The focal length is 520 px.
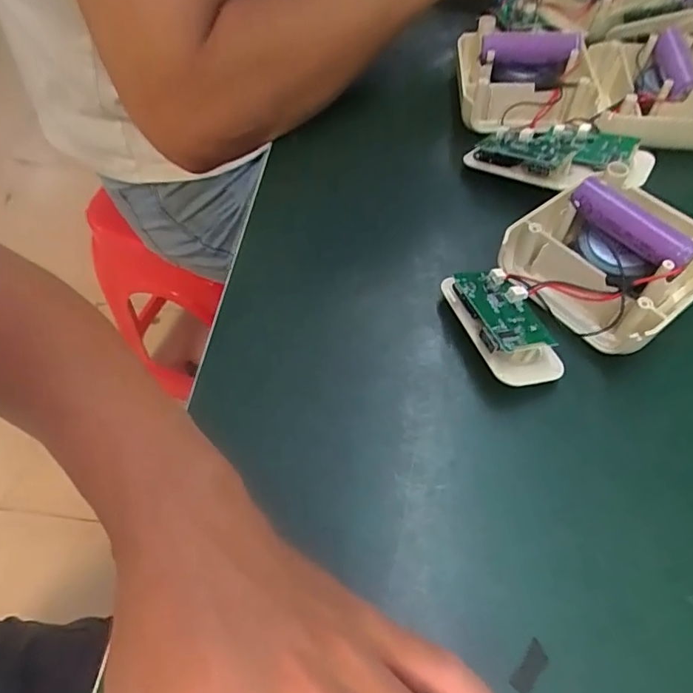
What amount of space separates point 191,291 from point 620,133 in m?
0.608

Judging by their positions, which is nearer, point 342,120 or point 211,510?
point 211,510

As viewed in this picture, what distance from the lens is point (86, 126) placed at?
0.545 metres

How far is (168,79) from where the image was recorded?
0.323m

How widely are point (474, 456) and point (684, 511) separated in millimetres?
90

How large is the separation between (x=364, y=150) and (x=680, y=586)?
41.2 cm

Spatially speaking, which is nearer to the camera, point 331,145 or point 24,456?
point 331,145

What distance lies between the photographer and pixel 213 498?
19.1 cm

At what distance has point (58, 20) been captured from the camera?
0.397 m

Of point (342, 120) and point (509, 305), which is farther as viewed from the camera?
point (342, 120)

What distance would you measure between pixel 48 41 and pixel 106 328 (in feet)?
1.017

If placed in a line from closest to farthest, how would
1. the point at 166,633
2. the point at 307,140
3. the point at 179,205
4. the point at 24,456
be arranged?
the point at 166,633, the point at 307,140, the point at 179,205, the point at 24,456

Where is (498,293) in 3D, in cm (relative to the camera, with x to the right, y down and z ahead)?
(7.9, -2.7, 27.1)

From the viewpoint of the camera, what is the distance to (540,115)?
37.3 centimetres

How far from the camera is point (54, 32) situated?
0.421 meters

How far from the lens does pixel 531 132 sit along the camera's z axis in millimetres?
353

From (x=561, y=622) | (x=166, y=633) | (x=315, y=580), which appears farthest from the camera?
(x=561, y=622)

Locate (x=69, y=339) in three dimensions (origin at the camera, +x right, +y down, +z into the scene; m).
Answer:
(-0.154, -0.004, 0.286)

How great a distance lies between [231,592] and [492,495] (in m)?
0.126

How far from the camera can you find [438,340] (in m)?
0.281

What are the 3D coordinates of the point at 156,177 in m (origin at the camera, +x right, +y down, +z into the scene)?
(-0.219, -0.193, 0.600)

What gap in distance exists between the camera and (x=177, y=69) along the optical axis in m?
0.306
